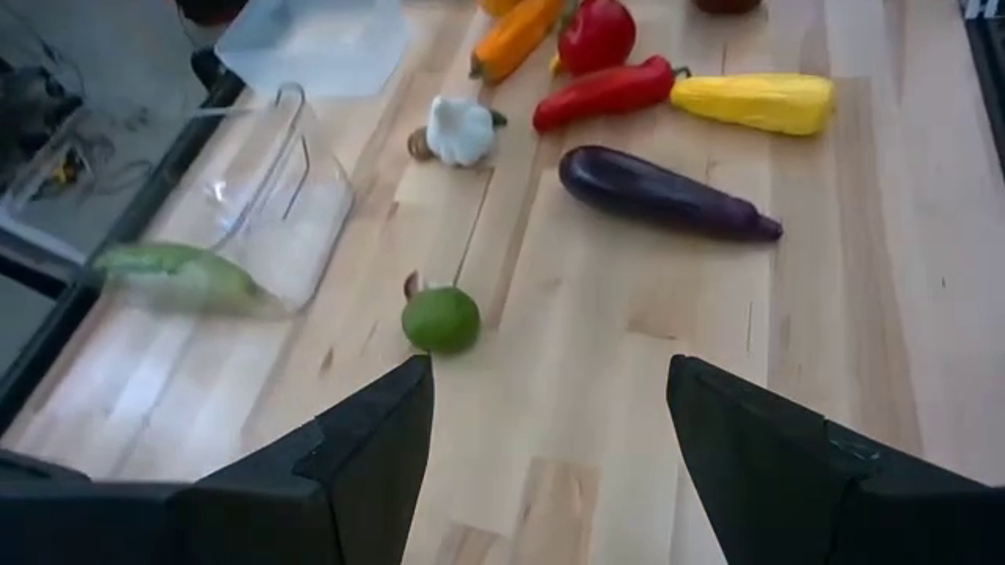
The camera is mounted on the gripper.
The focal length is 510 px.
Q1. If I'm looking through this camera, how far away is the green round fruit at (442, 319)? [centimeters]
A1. 33.9 cm

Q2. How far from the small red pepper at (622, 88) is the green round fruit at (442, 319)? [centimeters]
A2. 24.9 cm

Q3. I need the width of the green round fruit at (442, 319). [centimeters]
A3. 5.2 cm

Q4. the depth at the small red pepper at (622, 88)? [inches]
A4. 16.7 in

